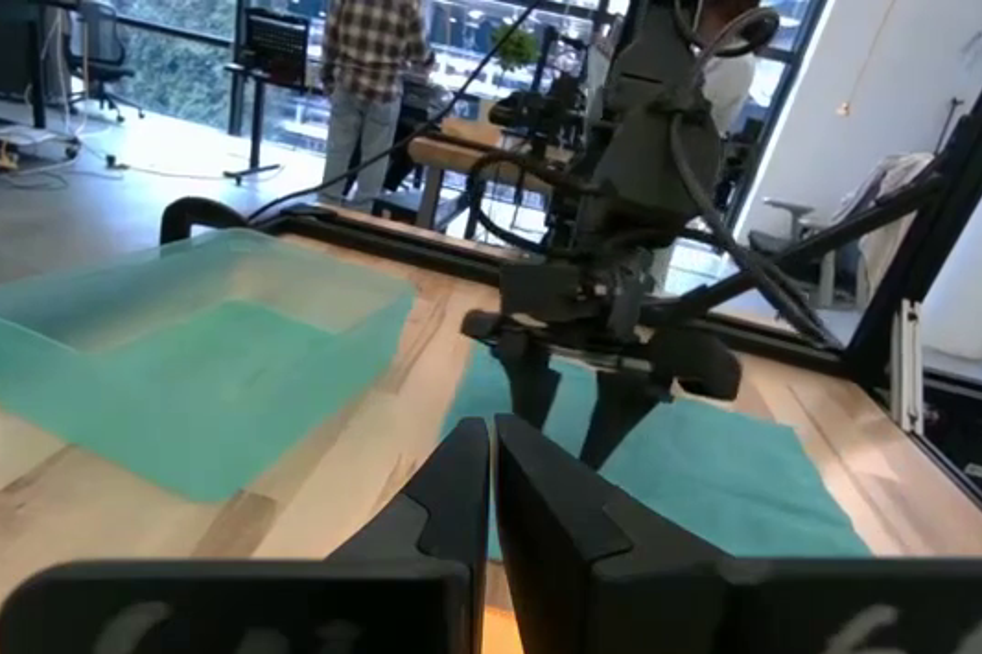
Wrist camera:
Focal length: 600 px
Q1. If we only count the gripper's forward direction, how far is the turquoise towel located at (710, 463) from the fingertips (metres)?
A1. About 0.313 m, forward only.

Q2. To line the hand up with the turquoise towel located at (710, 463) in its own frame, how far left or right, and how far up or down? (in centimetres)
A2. The gripper should go 21.0 cm right and 19.9 cm down.

